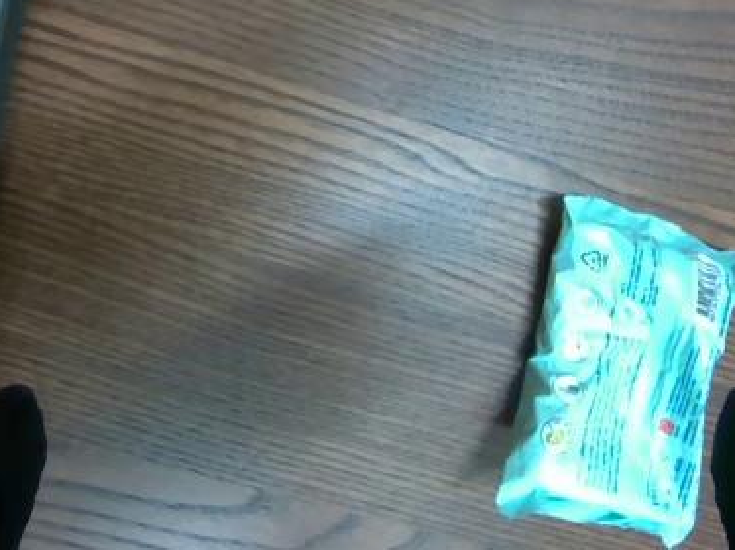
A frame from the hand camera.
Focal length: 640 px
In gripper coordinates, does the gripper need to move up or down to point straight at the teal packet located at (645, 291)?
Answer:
down
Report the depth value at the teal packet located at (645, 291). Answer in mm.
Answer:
250 millimetres
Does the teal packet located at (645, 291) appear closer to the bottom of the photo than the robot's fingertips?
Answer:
no
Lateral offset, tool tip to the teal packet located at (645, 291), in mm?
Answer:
right 109 millimetres
